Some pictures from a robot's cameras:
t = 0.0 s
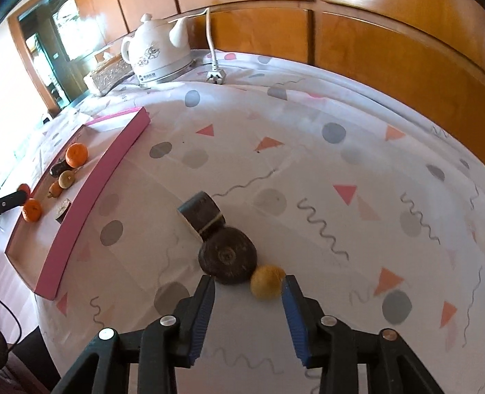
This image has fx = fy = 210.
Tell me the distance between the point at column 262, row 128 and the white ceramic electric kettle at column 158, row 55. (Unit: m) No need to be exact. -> 0.34
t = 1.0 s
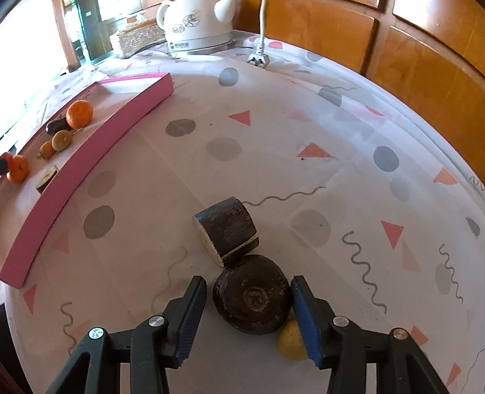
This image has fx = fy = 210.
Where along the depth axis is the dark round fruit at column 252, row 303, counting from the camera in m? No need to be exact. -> 0.10
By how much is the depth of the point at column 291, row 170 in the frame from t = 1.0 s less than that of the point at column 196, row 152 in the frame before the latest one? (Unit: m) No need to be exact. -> 0.07
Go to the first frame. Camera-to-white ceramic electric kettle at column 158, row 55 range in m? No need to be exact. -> 0.37
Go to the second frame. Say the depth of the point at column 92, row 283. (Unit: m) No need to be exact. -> 0.11
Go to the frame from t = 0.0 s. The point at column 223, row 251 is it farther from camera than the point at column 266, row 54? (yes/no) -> No.
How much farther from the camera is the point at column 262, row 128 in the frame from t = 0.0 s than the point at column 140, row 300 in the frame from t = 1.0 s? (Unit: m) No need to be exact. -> 0.15
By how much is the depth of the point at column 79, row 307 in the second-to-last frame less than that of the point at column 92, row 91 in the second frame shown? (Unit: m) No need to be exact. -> 0.13
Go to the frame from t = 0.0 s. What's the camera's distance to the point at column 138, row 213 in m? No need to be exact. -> 0.20
